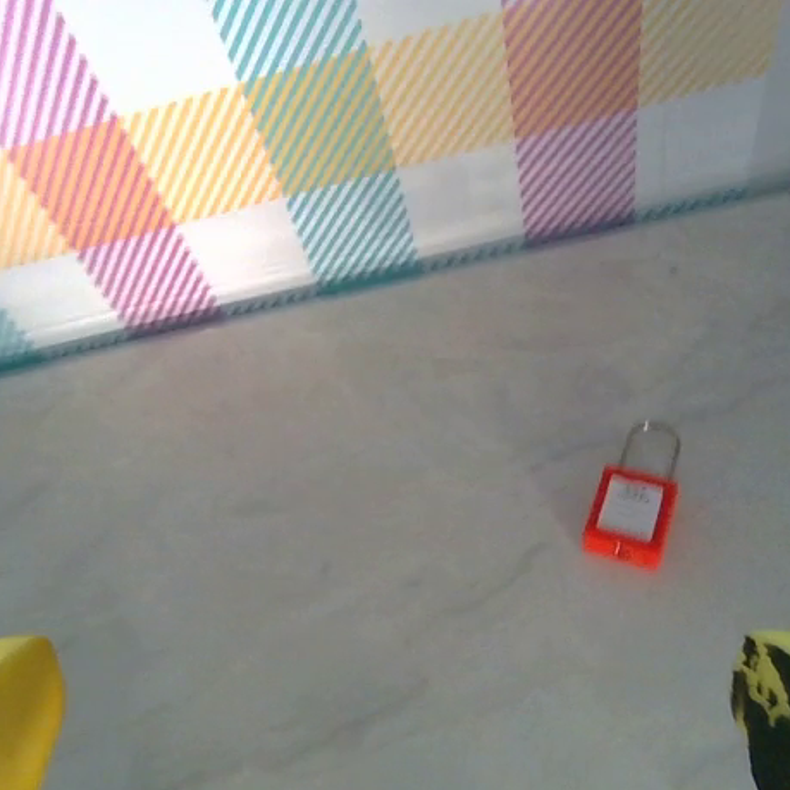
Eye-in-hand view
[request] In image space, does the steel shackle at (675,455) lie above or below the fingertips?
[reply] above
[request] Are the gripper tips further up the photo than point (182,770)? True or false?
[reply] true
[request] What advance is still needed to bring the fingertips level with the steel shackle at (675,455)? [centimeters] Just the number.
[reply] 26.3
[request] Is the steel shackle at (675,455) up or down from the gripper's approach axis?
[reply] down
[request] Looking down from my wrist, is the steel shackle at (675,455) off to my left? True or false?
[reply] false
